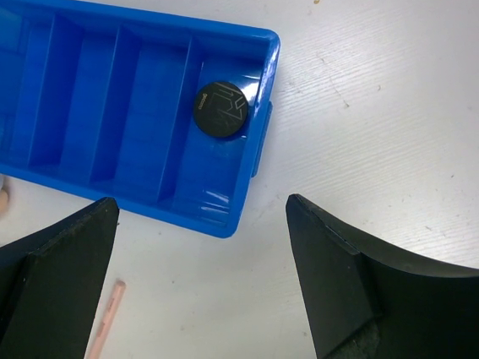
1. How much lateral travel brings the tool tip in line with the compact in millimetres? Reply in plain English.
For the compact: 17 millimeters to the right.
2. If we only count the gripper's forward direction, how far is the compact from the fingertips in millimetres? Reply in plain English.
The compact: 196 millimeters.
